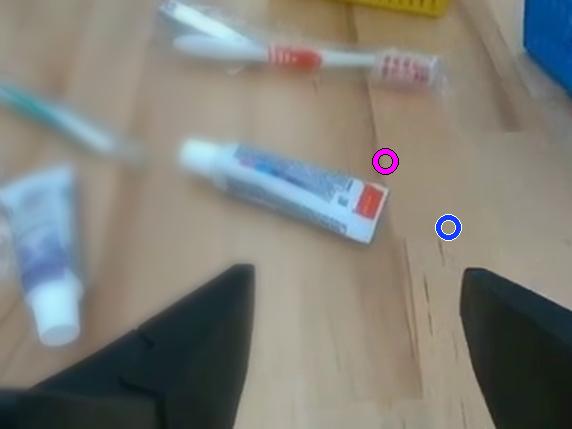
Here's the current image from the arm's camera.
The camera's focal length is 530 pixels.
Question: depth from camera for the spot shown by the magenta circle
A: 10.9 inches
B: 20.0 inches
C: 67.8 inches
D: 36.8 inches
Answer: A

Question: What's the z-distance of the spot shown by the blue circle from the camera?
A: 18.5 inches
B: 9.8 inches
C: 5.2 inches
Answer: B

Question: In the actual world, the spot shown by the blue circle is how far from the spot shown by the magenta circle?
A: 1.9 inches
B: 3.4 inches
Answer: A

